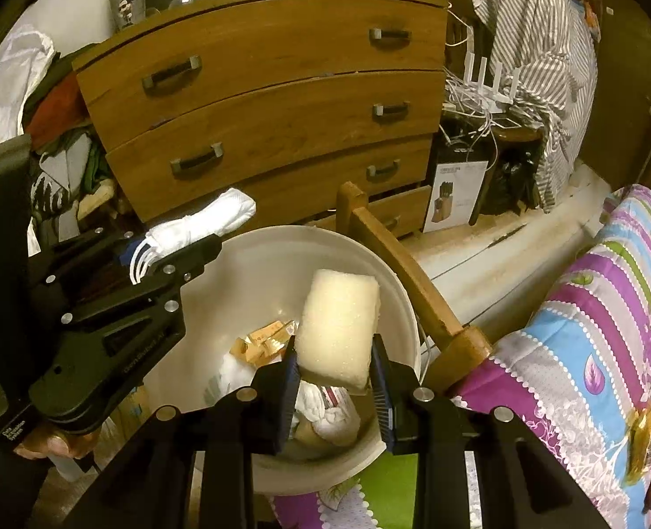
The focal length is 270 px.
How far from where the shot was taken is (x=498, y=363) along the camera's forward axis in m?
0.221

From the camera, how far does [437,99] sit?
1.881 ft

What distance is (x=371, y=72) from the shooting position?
0.472 meters

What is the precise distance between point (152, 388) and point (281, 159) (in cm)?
49.7

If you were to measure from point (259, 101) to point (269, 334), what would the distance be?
412mm

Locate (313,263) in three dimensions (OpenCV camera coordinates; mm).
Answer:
(-13, -1, 303)

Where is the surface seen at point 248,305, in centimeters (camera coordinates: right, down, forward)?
(-9.8, 5.1, 33.5)

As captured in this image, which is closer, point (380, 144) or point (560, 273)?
point (380, 144)

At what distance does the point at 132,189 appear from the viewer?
1.403ft

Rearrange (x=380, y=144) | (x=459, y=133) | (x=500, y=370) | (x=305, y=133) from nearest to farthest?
(x=500, y=370) → (x=305, y=133) → (x=380, y=144) → (x=459, y=133)

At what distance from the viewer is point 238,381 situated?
33.0cm

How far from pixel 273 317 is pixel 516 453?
35.6 centimetres

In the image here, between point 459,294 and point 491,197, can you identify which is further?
point 491,197

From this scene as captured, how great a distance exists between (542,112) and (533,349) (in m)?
1.053

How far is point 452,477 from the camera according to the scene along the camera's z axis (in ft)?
0.144

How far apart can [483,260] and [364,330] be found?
0.959 m

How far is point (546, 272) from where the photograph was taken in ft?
2.737

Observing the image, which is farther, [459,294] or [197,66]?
[459,294]

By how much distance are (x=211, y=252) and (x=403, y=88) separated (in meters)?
0.601

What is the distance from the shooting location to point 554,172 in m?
0.859

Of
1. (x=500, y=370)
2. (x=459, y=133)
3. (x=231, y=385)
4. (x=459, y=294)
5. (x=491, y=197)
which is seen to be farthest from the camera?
(x=491, y=197)

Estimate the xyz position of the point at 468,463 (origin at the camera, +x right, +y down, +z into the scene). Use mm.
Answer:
(111, 156, 148)

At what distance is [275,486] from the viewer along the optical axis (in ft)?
0.460
